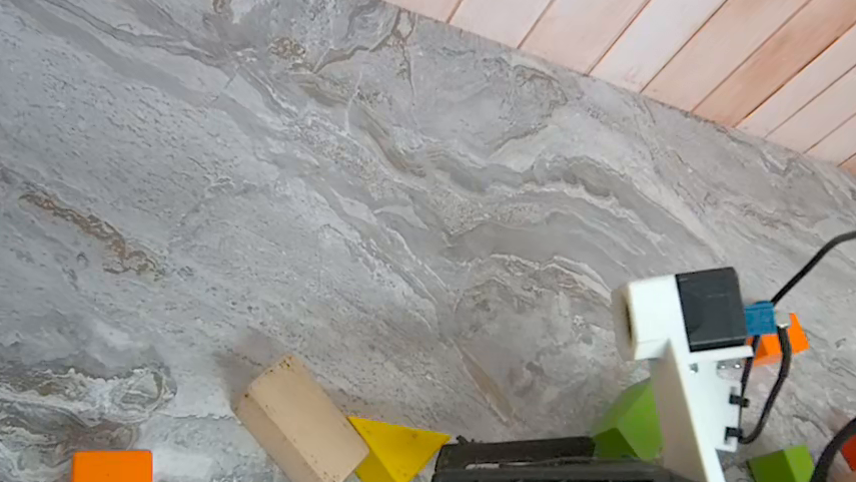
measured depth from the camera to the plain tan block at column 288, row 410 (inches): 12
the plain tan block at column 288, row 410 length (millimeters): 57
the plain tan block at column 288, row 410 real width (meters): 0.04
